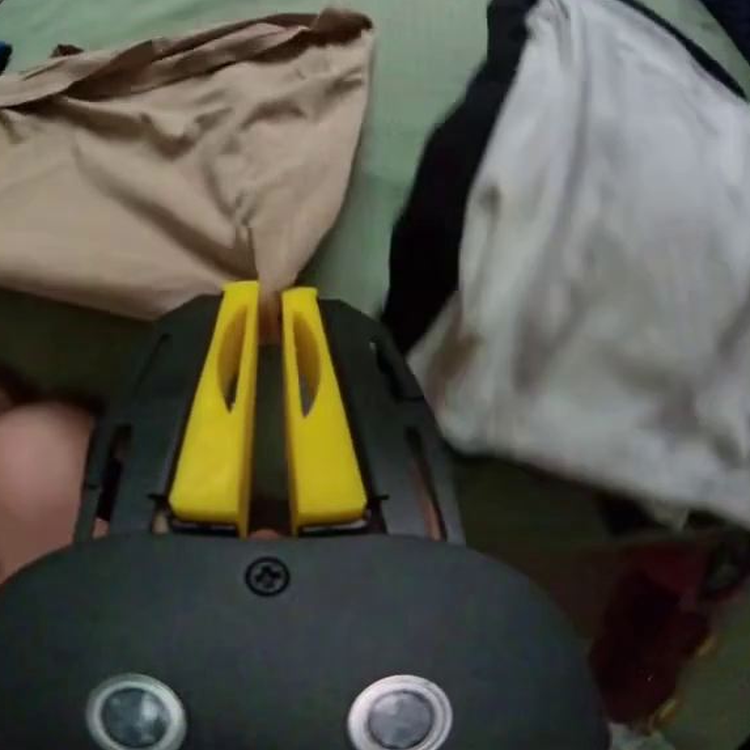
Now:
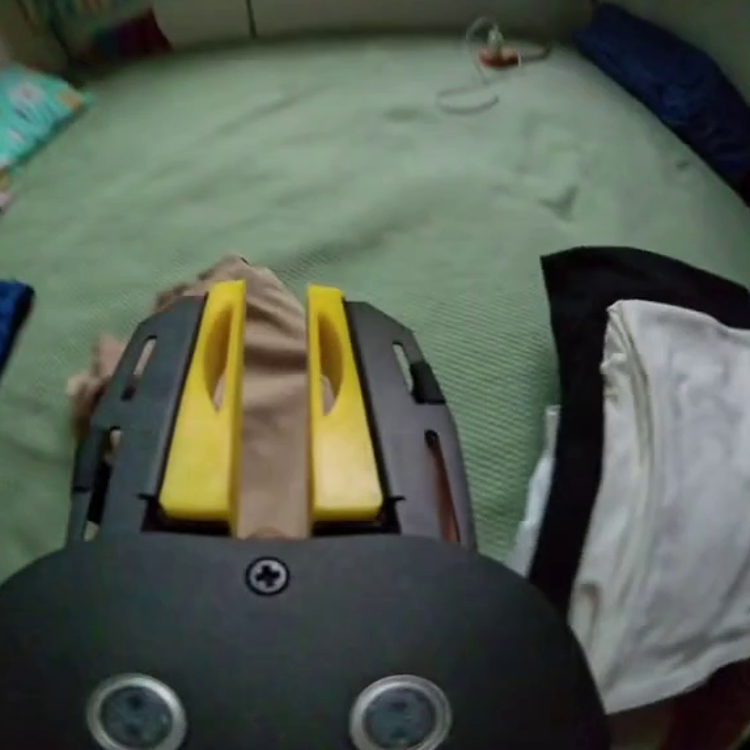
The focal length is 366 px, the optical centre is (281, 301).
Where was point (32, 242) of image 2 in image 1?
[18, 21]
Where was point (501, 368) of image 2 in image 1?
[443, 70]
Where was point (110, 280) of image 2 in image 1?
[80, 25]
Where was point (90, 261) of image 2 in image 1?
[66, 16]
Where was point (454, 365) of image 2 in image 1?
[391, 62]
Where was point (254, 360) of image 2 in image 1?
[191, 54]
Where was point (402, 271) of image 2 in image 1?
out of view
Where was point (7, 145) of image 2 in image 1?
out of view
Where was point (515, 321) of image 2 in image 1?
[467, 41]
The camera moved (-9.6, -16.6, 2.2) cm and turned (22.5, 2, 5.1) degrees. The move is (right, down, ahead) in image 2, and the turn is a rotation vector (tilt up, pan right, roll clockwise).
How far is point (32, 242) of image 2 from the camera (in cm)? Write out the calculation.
Same point in image 1: (18, 21)
Lens distortion: too large to triangulate
Estimated depth ≈ 60.0 cm
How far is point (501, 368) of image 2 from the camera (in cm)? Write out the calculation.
Same point in image 1: (443, 70)
Lens distortion: too large to triangulate
Estimated depth ≈ 32.3 cm
